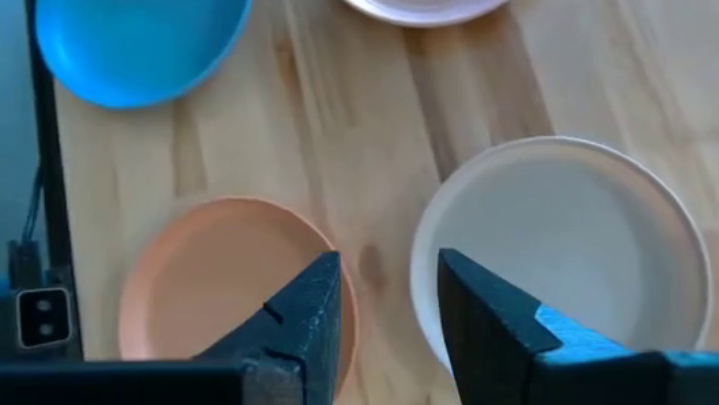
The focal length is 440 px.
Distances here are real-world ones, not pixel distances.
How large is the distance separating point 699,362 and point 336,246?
305 mm

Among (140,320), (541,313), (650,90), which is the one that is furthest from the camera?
(140,320)

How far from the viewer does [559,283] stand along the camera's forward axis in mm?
311

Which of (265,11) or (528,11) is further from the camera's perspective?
(265,11)

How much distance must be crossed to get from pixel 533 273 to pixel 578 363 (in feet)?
0.91

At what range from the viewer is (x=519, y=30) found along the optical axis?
1.103ft

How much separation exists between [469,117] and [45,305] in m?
0.36

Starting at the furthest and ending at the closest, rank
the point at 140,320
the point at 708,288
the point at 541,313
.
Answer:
the point at 140,320 → the point at 708,288 → the point at 541,313

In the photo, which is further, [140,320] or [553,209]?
[140,320]

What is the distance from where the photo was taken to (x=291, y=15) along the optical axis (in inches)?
14.48

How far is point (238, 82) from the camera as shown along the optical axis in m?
0.37

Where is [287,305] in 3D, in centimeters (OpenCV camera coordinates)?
(-1.2, 1.7, 7.5)

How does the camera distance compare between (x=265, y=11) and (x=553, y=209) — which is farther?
(x=265, y=11)

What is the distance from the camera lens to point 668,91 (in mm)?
315

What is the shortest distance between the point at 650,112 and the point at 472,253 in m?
0.16

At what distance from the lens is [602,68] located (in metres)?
0.32

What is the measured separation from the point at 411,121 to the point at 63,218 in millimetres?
313

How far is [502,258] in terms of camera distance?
1.045 ft

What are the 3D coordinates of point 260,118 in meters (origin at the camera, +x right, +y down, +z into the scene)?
(-0.082, -0.069, 0.361)

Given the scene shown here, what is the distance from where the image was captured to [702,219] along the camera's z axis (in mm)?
302

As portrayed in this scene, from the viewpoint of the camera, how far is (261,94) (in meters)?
0.36

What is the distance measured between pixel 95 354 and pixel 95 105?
8.52 inches

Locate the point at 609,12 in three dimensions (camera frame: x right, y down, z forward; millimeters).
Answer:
(187, -142, 328)
